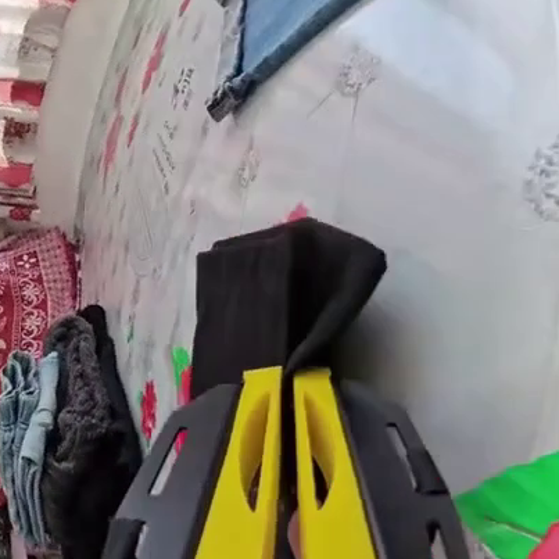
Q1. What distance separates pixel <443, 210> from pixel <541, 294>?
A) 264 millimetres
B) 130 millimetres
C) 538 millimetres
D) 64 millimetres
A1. D)

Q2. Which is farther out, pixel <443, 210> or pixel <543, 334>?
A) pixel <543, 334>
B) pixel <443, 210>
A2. B)

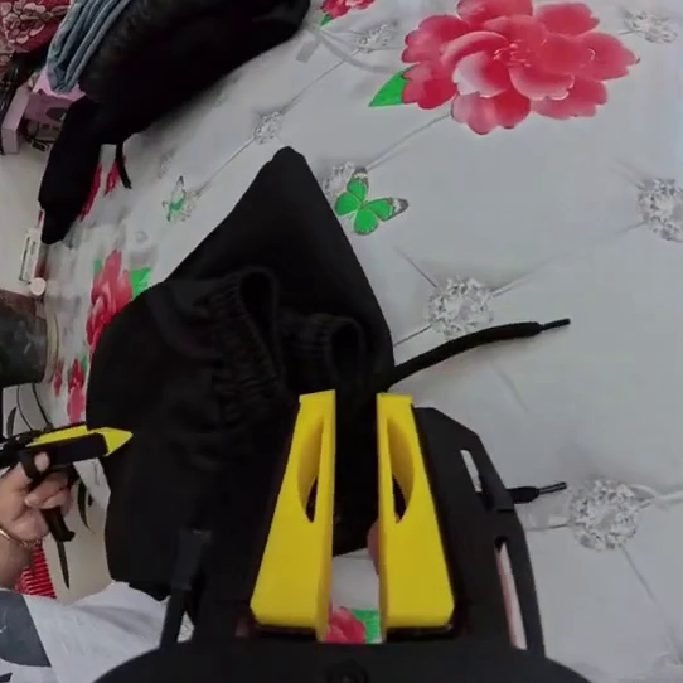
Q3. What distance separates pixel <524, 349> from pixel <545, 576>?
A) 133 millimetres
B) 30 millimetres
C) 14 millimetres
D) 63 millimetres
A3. A)

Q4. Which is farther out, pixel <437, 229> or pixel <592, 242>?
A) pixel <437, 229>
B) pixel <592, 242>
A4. A)

